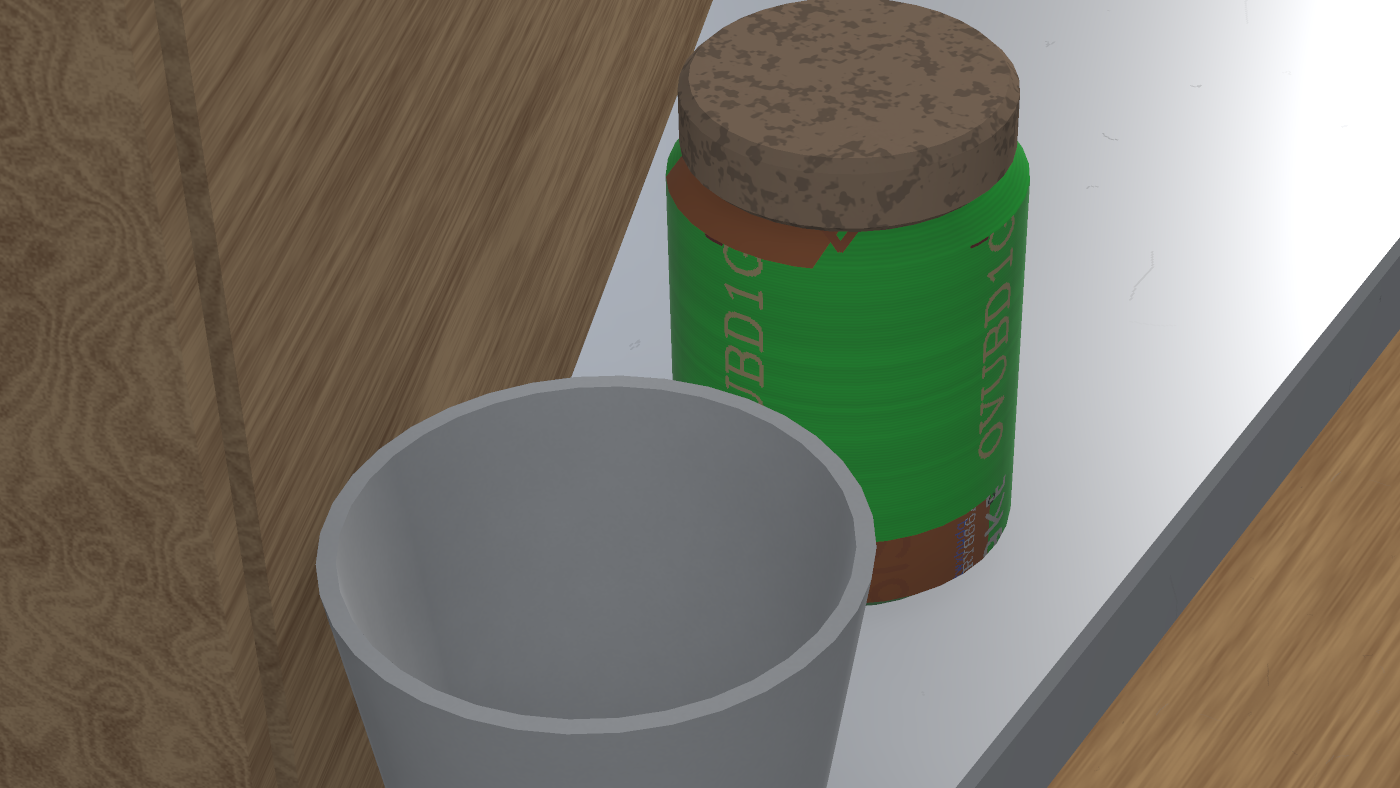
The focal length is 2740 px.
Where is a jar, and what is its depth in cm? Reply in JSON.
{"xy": [861, 258], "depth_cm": 47.6}
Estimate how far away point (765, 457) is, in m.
0.438
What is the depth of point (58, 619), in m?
0.395
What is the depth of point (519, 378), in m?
0.543
